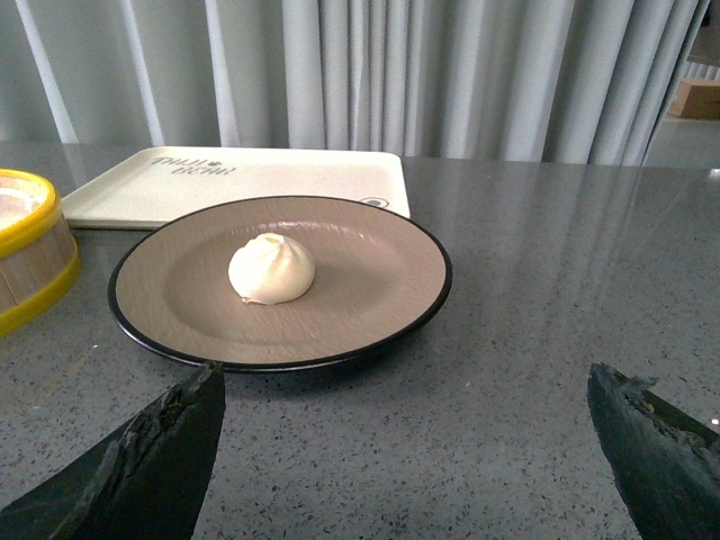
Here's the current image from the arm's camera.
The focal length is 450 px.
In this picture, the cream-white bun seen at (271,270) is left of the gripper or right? Pretty sure it's left.
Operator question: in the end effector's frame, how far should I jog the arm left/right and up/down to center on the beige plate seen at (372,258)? In the gripper's frame, pointing the fingers straight at the beige plate seen at (372,258) calls for a shift of 0.1 cm to the right and 9.3 cm down.
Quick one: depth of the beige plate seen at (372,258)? Roughly 34.7 cm.
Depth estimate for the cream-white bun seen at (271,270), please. Depth: 28.7 cm.
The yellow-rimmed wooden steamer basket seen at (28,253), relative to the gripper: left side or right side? left
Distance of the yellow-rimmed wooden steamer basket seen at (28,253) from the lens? Somewhere near 31.2 cm.
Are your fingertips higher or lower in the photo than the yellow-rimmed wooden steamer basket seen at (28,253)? In the photo, the fingertips appear lower than the yellow-rimmed wooden steamer basket seen at (28,253).
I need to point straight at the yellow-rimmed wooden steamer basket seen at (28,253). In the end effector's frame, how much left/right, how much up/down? It's 24.2 cm to the left and 7.3 cm down in the gripper's frame.
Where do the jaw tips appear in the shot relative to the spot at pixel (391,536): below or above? The jaw tips appear above the spot at pixel (391,536) in the shot.
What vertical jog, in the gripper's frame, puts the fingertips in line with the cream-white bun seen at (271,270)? The up/down offset of the cream-white bun seen at (271,270) from the tool axis, in the tool frame, is 7.1 cm down.
